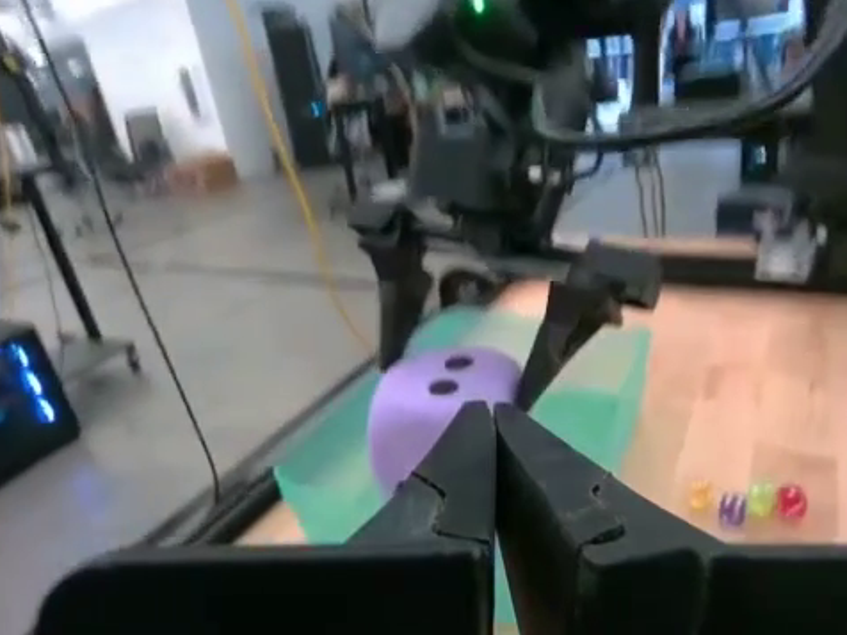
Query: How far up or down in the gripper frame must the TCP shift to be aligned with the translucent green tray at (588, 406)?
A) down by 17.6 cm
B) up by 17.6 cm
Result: A
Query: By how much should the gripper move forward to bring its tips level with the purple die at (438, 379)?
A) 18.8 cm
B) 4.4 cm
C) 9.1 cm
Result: A
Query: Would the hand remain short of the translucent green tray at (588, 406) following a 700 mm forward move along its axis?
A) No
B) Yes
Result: A
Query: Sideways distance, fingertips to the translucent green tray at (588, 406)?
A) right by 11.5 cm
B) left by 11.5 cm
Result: A
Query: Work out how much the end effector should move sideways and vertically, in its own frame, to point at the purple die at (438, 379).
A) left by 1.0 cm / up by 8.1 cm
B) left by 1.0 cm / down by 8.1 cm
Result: B
